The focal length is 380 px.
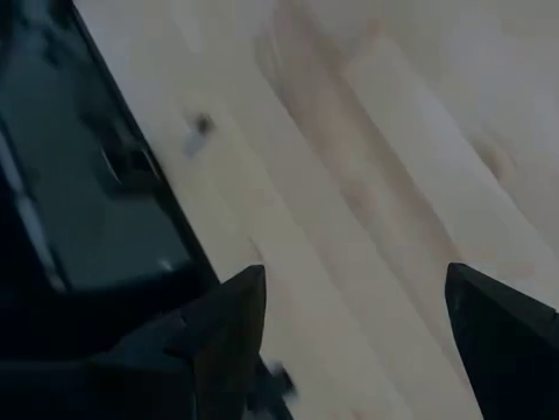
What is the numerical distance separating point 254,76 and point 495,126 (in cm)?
19.2

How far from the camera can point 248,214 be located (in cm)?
33.6

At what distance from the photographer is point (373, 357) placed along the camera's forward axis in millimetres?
279

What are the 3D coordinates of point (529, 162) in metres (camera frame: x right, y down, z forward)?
(0.147, -0.028, 0.210)

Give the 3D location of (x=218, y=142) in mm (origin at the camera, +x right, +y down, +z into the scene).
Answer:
(-54, -60, 349)

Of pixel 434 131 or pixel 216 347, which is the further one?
pixel 434 131

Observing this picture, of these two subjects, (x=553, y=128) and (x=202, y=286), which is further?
(x=202, y=286)

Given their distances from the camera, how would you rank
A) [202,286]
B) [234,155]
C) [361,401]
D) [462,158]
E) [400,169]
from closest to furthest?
[462,158]
[400,169]
[361,401]
[234,155]
[202,286]

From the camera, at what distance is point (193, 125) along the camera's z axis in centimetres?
36.4

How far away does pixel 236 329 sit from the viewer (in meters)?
0.08

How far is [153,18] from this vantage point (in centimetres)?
38.5

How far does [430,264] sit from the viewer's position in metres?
0.25

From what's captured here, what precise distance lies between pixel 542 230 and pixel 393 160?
0.10m

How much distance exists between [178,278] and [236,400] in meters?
0.33

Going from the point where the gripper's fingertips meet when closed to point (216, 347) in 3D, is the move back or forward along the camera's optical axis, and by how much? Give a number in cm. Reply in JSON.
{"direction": "back", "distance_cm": 3.8}

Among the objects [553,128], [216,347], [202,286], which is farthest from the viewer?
[202,286]

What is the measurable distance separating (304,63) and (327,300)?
185 millimetres

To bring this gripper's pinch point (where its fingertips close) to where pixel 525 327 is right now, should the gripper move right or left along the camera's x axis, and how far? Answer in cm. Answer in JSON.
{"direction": "right", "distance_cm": 2.4}

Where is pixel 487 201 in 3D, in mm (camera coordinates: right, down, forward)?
(130, -5, 225)

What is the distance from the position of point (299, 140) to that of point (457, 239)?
5.46 inches

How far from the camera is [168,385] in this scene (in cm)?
5.3

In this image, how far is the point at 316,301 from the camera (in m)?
0.30

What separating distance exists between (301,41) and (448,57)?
0.374ft

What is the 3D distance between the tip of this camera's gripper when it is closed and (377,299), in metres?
0.18

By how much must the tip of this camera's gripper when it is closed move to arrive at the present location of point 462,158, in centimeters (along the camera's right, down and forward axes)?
(9.6, -5.2, 12.4)

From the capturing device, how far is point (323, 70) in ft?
0.93

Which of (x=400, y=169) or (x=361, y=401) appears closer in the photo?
(x=400, y=169)
